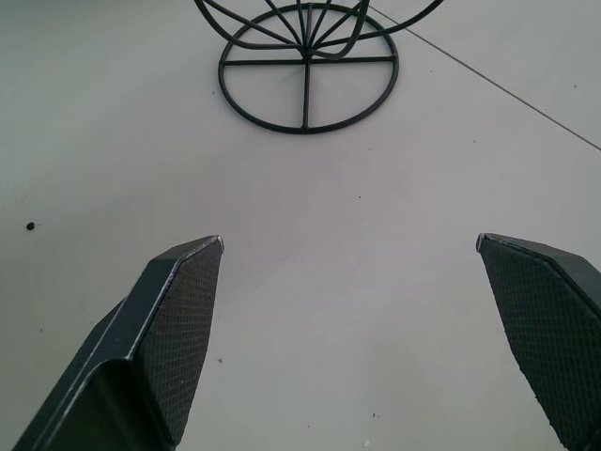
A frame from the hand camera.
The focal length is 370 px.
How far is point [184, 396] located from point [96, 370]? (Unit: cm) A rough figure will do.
2 cm
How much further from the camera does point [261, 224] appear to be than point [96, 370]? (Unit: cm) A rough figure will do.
16 cm
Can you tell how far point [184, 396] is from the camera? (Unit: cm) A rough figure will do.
7 cm
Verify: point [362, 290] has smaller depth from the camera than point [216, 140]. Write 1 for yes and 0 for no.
1
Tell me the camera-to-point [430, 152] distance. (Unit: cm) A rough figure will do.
23 cm
